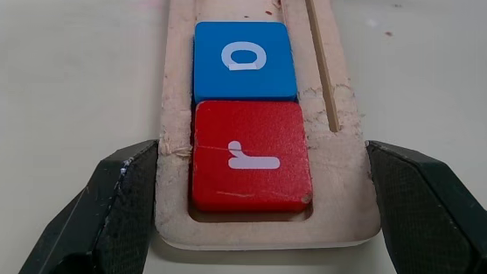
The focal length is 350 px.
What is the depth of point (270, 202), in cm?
8.8
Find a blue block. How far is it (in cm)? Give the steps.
Position in the image: (244, 63)
Edges: (194, 62), (292, 60)
Apparent size = sqrt((292 - 194)^2 + (62 - 60)^2) = 98 px
True size: about 3.1 cm
Depth = focal length * true size / apparent size = 350 * 3.1 / 98 = 11.1 cm
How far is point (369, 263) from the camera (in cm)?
9.4
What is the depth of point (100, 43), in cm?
13.1
